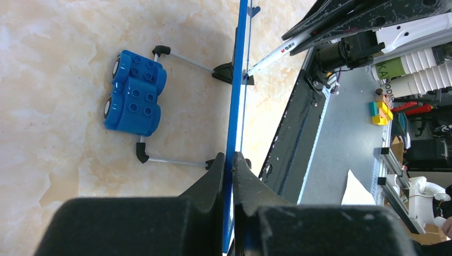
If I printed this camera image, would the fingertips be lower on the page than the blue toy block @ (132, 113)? Yes.
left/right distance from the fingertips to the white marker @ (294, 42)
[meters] Probably 0.06 meters right.
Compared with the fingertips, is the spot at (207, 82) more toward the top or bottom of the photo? The spot at (207, 82) is closer to the top edge than the fingertips.
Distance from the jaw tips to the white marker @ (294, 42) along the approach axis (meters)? 0.12 meters along the approach axis.
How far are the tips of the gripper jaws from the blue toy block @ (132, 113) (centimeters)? Distance is 14 centimeters.
